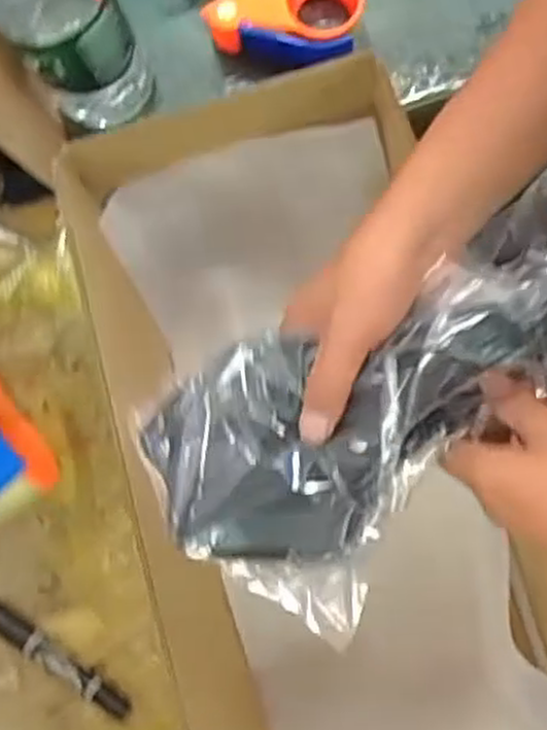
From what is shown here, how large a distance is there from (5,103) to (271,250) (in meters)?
0.268

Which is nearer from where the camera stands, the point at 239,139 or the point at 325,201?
the point at 239,139

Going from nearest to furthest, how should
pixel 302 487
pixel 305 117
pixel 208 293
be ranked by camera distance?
1. pixel 302 487
2. pixel 305 117
3. pixel 208 293

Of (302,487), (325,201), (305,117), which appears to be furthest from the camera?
(325,201)

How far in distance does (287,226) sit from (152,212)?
0.407 ft

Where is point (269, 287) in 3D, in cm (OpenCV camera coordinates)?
(-0.4, -7.7, 80.9)

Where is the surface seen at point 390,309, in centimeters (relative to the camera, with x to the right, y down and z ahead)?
(6.8, -3.2, 46.6)

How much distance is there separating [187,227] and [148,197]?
48mm

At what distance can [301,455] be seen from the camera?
475mm

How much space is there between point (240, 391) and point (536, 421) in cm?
17.3

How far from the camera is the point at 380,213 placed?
1.475 feet

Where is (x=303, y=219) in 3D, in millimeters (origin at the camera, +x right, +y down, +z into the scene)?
(28, -135, 748)

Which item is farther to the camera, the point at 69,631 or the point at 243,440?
the point at 69,631

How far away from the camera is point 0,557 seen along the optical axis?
2.309 feet

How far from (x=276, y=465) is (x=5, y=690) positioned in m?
0.369

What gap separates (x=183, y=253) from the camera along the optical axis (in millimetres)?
774

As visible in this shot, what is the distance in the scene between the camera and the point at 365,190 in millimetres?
721

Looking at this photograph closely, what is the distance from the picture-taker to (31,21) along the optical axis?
0.751m

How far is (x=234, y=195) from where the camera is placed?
724 mm

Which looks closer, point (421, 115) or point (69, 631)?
point (69, 631)

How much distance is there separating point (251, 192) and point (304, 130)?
0.275 ft

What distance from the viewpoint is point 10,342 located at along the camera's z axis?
2.354 feet

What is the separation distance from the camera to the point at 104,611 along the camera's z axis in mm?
696
